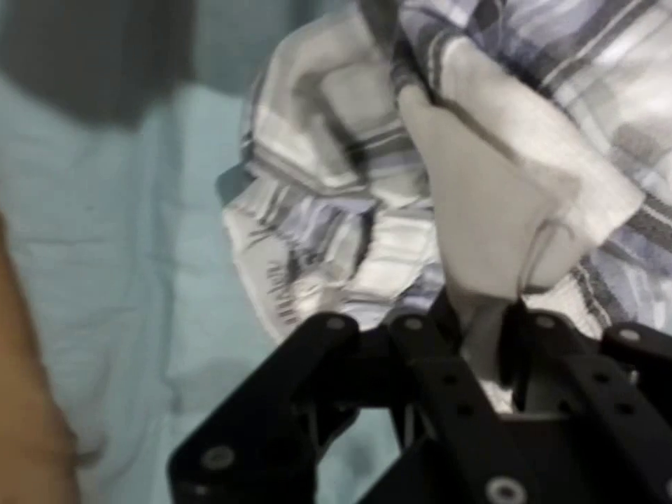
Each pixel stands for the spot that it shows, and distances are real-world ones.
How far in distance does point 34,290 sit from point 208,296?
10.8 centimetres

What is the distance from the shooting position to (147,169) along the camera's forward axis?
0.298m

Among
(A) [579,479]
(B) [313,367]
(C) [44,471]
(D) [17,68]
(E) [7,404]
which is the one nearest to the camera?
(A) [579,479]

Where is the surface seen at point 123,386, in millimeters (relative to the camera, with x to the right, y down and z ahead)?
(-178, 114, 450)

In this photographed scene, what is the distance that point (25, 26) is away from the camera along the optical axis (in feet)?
0.760

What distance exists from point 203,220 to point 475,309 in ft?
0.791

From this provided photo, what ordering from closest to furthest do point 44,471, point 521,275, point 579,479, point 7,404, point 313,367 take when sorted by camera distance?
1. point 579,479
2. point 313,367
3. point 521,275
4. point 7,404
5. point 44,471

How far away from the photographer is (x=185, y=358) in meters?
0.442

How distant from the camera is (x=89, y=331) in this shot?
0.389 meters

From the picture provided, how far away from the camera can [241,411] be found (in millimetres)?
96

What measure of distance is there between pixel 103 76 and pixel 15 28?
0.036 meters

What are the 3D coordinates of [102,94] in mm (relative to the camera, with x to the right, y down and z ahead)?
(-112, -76, 260)

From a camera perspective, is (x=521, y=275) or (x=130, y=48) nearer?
(x=521, y=275)

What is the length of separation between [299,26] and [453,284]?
0.553 feet

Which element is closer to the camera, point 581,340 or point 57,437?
point 581,340

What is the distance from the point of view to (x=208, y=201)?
0.331 metres

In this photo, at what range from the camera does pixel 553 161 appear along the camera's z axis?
142mm

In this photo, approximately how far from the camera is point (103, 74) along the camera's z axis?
254 millimetres

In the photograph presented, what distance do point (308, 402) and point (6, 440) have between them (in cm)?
38.5

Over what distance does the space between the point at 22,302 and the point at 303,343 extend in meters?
0.322

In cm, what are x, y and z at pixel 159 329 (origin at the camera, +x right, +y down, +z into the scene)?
(-13.5, 6.0, 41.0)

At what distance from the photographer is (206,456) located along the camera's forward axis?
0.283ft

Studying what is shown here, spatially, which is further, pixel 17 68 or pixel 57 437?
pixel 57 437
